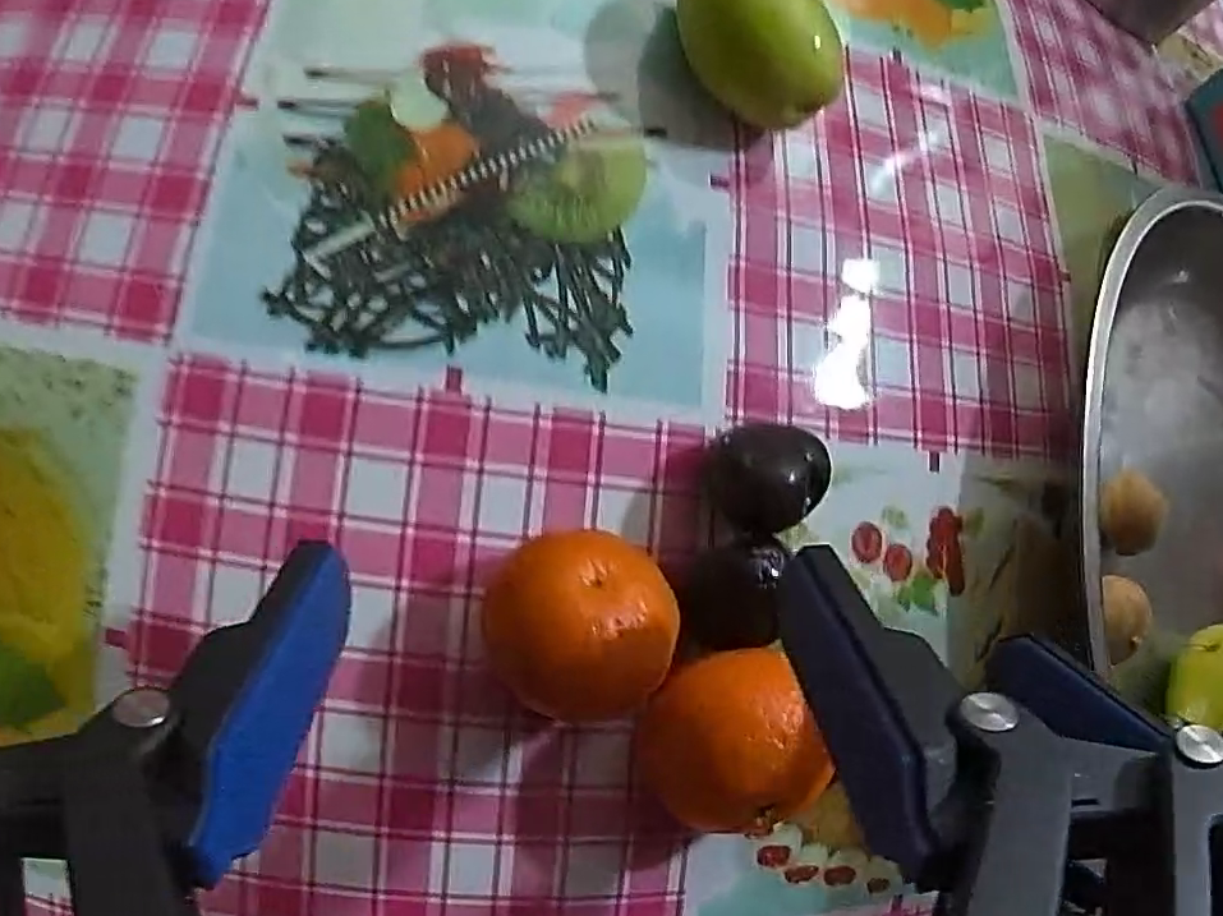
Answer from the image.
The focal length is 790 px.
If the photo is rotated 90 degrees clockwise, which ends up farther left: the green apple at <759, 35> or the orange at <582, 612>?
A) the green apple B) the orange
B)
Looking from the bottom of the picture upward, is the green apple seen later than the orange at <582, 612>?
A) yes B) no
A)
